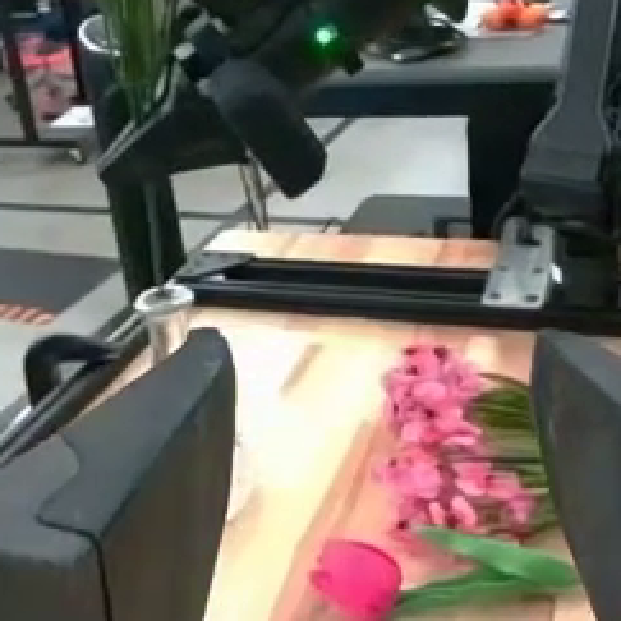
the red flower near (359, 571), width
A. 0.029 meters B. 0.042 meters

B

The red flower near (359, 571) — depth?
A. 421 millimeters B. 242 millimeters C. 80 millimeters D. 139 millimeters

A

